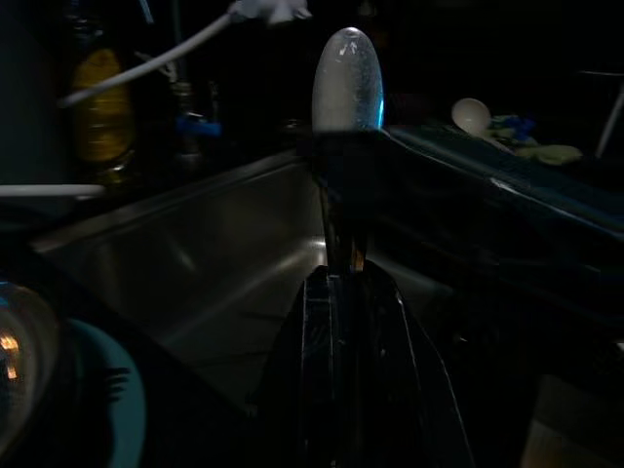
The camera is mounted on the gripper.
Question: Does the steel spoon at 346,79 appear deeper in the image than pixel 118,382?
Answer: no

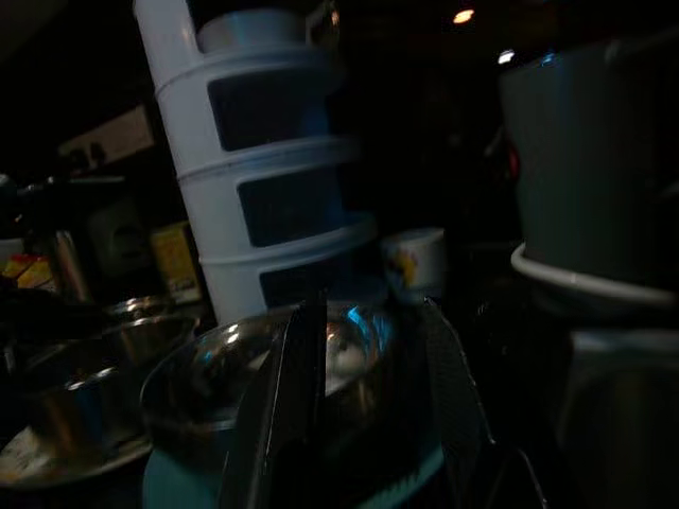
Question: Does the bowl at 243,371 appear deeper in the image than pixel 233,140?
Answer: no

